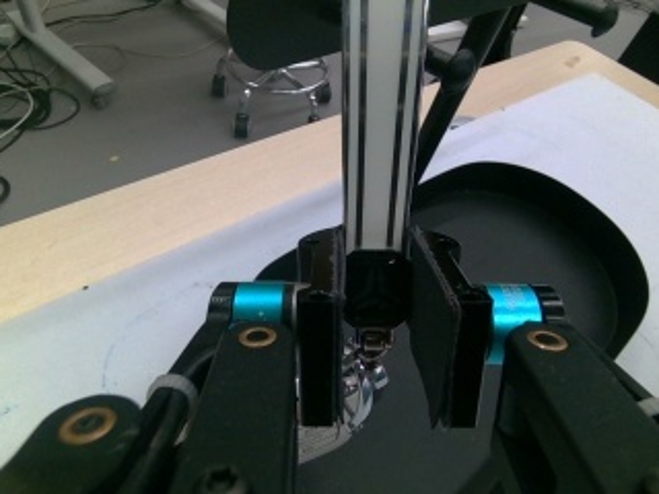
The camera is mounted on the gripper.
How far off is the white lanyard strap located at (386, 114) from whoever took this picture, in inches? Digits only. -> 3.1
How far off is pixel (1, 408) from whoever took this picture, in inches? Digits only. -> 8.0
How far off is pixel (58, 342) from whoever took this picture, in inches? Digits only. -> 8.9
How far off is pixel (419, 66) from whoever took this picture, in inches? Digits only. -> 3.0
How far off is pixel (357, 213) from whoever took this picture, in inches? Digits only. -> 3.4
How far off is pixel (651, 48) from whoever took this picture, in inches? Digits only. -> 72.3
